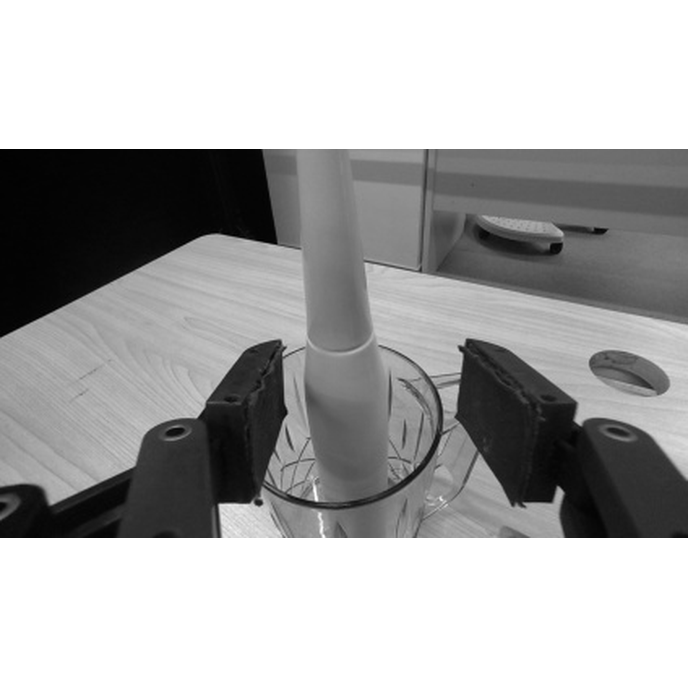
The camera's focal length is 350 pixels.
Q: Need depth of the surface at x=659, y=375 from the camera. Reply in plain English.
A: The camera's distance to the surface at x=659, y=375 comes out to 26.1cm.
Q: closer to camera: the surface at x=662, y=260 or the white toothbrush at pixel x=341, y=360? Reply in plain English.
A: When the surface at x=662, y=260 and the white toothbrush at pixel x=341, y=360 are compared by distance to the camera, the closer is the white toothbrush at pixel x=341, y=360.
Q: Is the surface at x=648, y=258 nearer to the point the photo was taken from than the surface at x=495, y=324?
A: No
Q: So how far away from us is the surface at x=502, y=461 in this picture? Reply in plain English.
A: From the viewpoint of this photo, the surface at x=502, y=461 is 8.3cm away.
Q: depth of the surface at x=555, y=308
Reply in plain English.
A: In camera coordinates, the surface at x=555, y=308 has a depth of 33.0cm.
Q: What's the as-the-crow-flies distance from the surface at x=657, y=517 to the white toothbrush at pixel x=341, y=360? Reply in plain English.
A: The white toothbrush at pixel x=341, y=360 lies at a distance from the surface at x=657, y=517 of about 6.7cm.
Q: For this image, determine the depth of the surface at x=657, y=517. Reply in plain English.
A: The distance between the lens and the surface at x=657, y=517 is 4.7cm.
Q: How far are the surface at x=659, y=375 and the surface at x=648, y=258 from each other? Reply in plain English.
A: The actual distance between the surface at x=659, y=375 and the surface at x=648, y=258 is close to 155.4cm.
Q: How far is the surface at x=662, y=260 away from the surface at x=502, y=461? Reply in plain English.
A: The distance separating the surface at x=662, y=260 and the surface at x=502, y=461 is roughly 182.0cm.
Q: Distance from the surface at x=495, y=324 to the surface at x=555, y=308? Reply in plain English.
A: The direct distance between the surface at x=555, y=308 and the surface at x=495, y=324 works out to 6.6cm.
